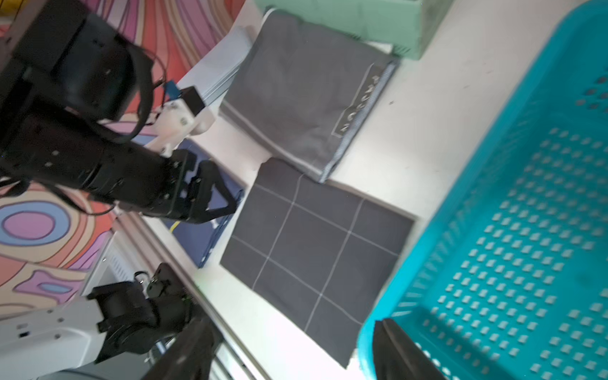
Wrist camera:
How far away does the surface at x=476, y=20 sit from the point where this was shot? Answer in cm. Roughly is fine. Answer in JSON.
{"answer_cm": 34}
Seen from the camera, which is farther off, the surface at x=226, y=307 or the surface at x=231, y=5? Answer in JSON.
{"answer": "surface at x=231, y=5"}
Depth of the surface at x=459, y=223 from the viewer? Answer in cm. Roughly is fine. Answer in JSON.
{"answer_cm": 24}
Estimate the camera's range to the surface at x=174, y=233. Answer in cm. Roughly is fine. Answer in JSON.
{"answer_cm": 47}
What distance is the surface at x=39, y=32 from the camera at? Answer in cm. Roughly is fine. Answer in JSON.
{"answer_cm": 15}
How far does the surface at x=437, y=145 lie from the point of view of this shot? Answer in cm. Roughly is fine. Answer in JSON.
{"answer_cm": 32}
